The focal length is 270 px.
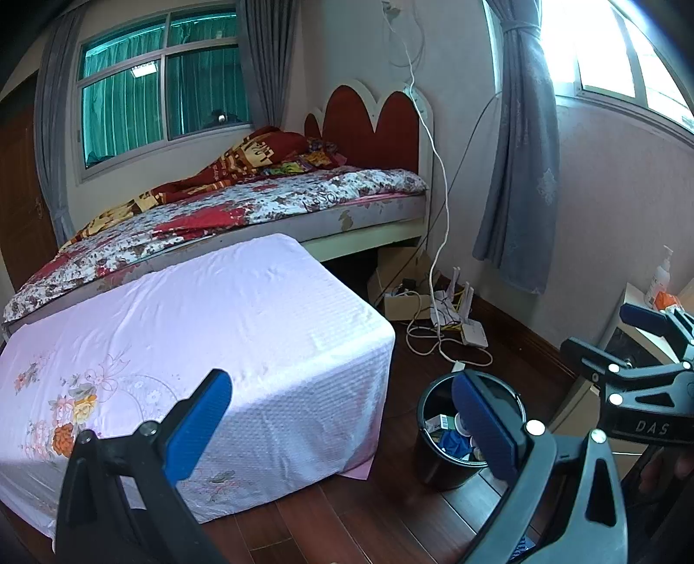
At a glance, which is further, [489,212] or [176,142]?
[176,142]

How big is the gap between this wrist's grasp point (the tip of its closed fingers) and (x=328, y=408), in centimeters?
28.3

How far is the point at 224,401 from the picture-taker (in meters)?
0.101

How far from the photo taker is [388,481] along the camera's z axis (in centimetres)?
54.6

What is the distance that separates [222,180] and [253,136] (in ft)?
1.647

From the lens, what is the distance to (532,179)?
55.6 cm

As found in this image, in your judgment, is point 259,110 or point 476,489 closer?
point 476,489

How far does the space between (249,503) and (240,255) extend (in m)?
0.616

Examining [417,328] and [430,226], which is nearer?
[417,328]

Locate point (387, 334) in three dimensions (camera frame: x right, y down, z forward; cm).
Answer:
(6.9, 5.7, 38.2)

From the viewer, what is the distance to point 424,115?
93.3 cm

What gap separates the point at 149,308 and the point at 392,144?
1.242 m

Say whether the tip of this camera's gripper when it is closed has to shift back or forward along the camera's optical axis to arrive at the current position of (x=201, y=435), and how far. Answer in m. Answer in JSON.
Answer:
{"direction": "back", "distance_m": 0.051}

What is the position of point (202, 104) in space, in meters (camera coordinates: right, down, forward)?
(-1.154, -1.612, 1.586)

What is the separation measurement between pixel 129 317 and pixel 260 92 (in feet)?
6.746

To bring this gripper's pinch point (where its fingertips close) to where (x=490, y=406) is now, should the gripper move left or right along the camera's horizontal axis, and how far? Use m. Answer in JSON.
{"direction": "right", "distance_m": 0.054}

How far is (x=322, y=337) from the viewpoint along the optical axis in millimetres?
380

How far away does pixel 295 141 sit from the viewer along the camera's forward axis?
144.9 centimetres

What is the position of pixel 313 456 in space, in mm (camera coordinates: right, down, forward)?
(-49, 304, 437)

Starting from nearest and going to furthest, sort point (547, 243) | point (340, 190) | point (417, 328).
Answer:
point (547, 243)
point (340, 190)
point (417, 328)

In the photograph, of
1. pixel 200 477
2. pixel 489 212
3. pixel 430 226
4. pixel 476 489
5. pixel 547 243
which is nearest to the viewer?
pixel 200 477

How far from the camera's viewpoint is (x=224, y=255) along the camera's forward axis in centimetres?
67.0

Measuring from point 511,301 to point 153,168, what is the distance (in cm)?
248.8

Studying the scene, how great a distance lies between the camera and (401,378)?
0.837 meters

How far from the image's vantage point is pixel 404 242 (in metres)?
1.241

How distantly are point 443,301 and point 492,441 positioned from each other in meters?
1.134

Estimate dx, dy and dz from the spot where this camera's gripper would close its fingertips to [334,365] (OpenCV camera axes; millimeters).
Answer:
(-6, 58, 217)
